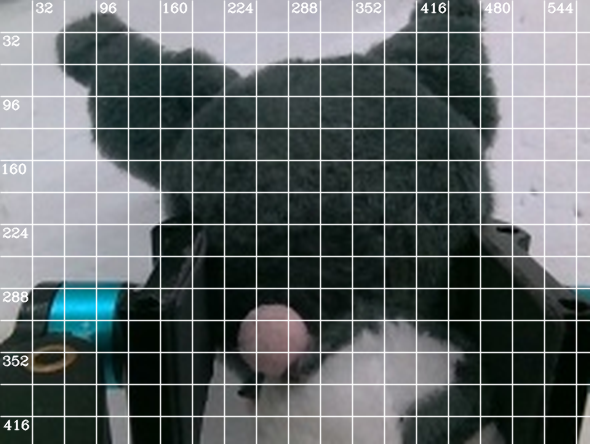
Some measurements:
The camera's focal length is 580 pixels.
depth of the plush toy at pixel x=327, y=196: 3.0in.
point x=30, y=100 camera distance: 8.1in.
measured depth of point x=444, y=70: 3.8in.
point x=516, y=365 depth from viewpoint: 3.0in.
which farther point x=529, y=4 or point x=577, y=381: Point x=529, y=4.
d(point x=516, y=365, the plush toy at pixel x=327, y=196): 1.3in.
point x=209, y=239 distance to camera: 3.3in.
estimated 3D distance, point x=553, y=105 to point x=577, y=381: 6.0in.
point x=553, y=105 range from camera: 7.8in.
